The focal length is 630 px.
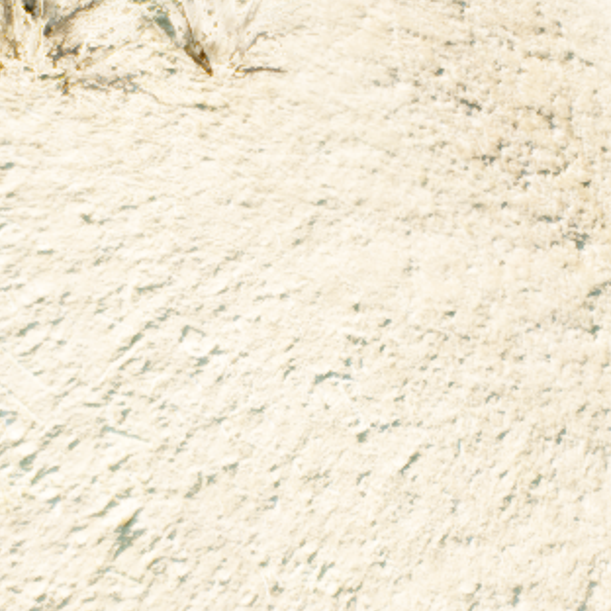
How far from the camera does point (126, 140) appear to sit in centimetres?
316

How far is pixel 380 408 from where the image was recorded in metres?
2.86

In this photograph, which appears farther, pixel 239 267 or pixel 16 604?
pixel 239 267

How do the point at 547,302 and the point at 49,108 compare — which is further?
the point at 547,302

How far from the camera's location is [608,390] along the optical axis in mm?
3594

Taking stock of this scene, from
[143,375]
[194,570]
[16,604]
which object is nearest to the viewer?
[16,604]

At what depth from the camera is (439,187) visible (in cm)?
399

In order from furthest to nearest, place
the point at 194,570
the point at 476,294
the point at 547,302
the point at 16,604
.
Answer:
the point at 547,302
the point at 476,294
the point at 194,570
the point at 16,604

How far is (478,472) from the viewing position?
287 centimetres

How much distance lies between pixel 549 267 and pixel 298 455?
2349 mm

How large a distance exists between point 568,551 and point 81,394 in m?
2.32

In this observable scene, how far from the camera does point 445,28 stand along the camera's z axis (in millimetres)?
5124

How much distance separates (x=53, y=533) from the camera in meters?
2.07

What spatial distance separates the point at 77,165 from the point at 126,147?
0.26 metres

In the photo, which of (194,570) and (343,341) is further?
(343,341)

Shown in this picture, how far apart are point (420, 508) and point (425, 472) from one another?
18 cm

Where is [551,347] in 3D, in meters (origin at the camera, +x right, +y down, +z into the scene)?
(1.47, 0.26, 3.59)

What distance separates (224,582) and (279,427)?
0.67m

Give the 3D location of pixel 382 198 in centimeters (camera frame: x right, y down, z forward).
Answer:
(46, -59, 370)

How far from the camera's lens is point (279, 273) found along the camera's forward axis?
10.1 ft

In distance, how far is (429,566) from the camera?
8.19ft

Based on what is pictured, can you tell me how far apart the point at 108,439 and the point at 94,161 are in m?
1.32

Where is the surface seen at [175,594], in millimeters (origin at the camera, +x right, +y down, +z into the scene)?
(-443, 998, 2089)
